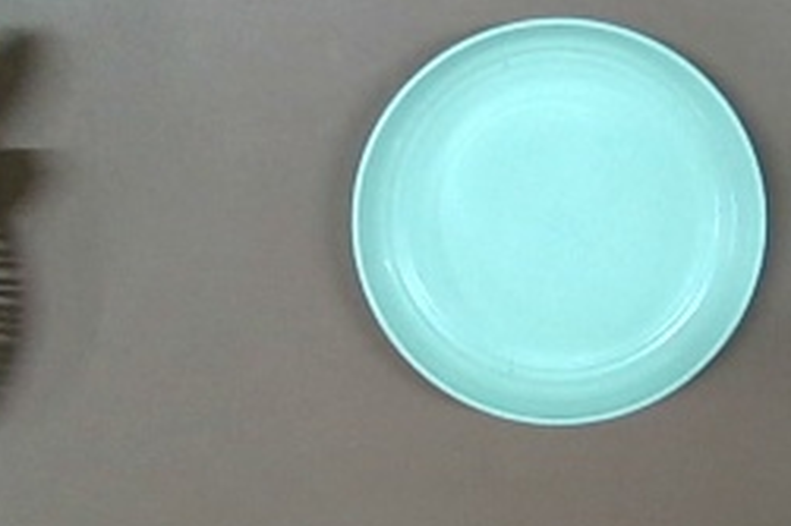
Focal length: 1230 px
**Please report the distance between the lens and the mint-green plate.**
60.7 cm.

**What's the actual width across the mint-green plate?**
19.8 cm.

